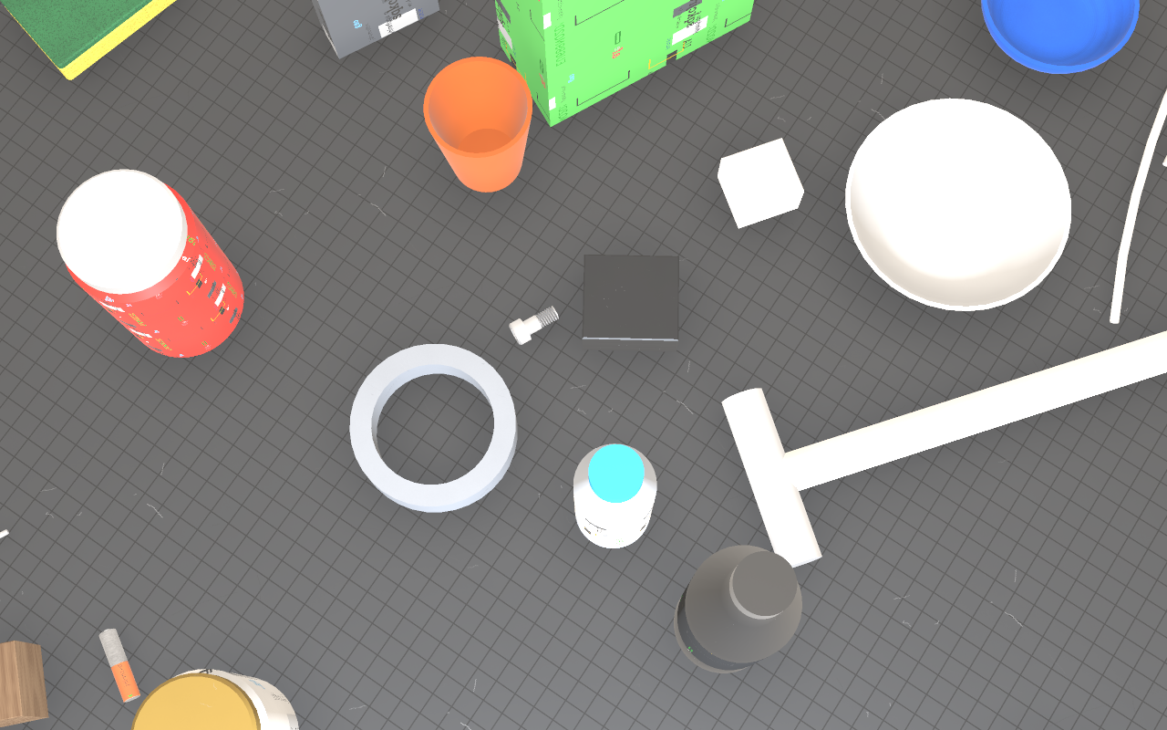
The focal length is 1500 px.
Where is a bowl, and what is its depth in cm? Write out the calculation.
Pixel: (958, 204)
Opposite edges: (845, 204), (1070, 204)
Size in the image = 1070 - 845 = 225 px
Actual size ≈ 14.2 cm
Depth = focal length · actual size / size in the image = 1500 · 14.2 / 225 = 94.7 cm
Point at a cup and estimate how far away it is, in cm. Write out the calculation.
Pixel: (480, 120)
Opposite edges: (463, 182), (487, 58)
Size in the image = √((487 - 463)² + (182 - 58)²) = 126 px
Actual size ≈ 8.1 cm
Depth = focal length · actual size / size in the image = 1500 · 8.1 / 126 = 96.4 cm
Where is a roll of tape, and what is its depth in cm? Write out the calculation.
Pixel: (405, 372)
Opposite edges: (396, 352), (471, 503)
Size in the image = √((471 - 396)² + (503 - 352)²) = 169 px
Actual size ≈ 10.6 cm
Depth = focal length · actual size / size in the image = 1500 · 10.6 / 169 = 94.1 cm
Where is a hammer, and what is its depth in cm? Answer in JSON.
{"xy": [910, 432], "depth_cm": 92.2}
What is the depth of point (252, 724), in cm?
79.8
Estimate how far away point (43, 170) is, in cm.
99.5
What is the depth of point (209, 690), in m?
0.802
